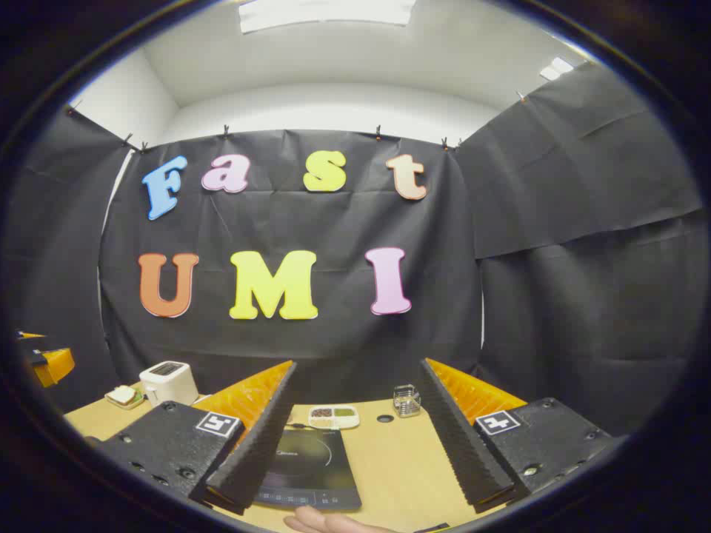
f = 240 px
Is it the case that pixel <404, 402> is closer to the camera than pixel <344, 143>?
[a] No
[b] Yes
b

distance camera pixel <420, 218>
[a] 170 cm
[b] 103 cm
b

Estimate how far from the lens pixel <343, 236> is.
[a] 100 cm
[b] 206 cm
a

